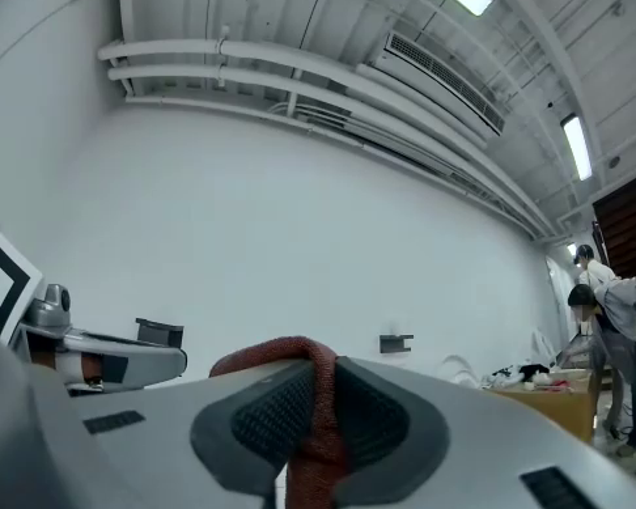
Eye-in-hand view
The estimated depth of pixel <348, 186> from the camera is 1.37 m.
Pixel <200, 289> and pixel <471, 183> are 2.75 m apart.
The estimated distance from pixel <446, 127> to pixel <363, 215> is 1.04 m.
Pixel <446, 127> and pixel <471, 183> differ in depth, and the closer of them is pixel <446, 127>.
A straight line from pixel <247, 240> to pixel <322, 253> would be 0.41 m long.
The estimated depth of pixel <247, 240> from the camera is 0.99 m.
